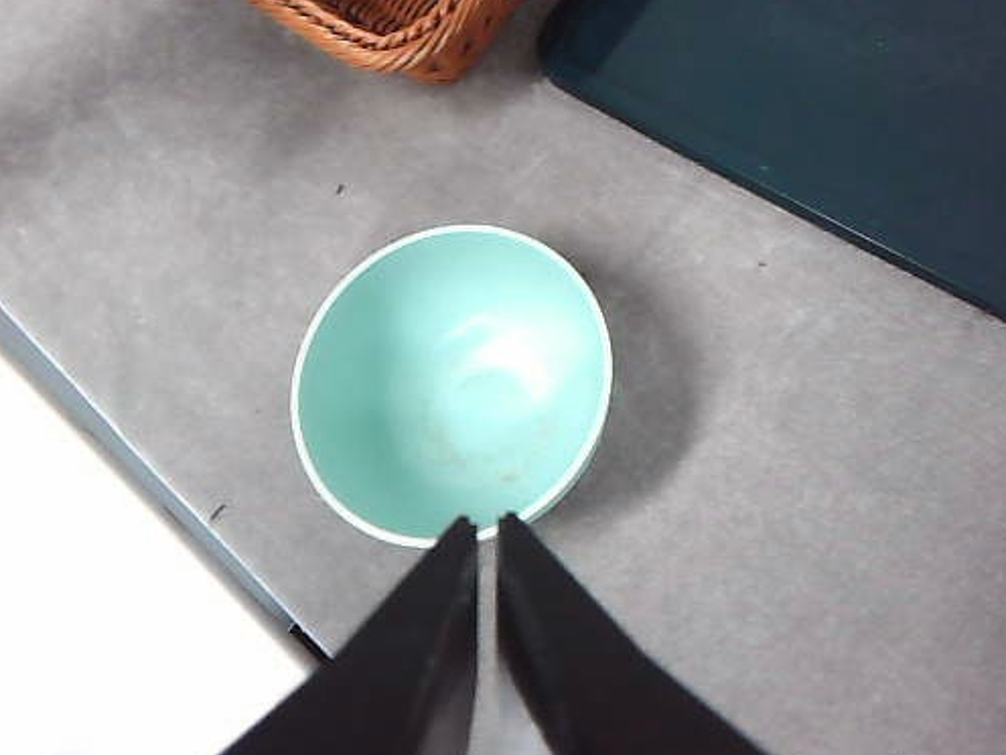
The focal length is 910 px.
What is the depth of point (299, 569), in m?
0.38
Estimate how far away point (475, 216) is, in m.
0.41
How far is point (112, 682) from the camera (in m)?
0.38
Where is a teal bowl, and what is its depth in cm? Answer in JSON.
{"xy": [451, 384], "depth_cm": 38.2}
